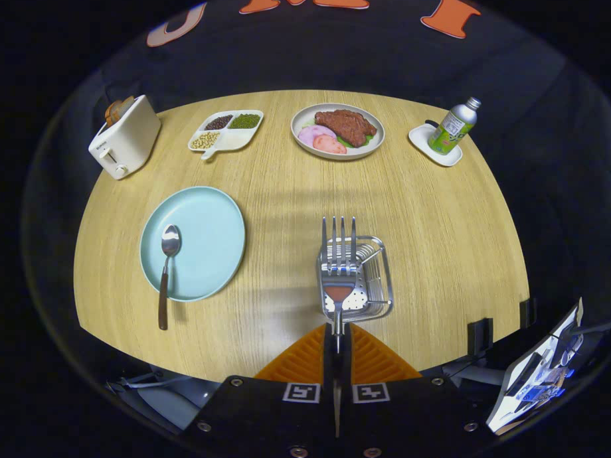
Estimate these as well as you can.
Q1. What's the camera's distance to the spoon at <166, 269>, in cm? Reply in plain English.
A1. The z-distance from the camera to the spoon at <166, 269> is 29.8cm.

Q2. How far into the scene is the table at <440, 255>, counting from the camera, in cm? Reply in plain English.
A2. The camera's distance to the table at <440, 255> comes out to 33.1cm.

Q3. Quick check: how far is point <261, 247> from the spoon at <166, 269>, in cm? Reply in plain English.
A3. The distance from point <261, 247> to the spoon at <166, 269> is 17.0cm.

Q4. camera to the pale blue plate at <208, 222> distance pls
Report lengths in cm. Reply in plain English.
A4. The distance from the camera to the pale blue plate at <208, 222> is 34.9cm.

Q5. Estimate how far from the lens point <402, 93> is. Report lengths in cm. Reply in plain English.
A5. The depth of point <402, 93> is 57.2cm.

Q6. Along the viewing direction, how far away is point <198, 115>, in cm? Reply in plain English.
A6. Looking through the camera, point <198, 115> is about 49.8cm away.

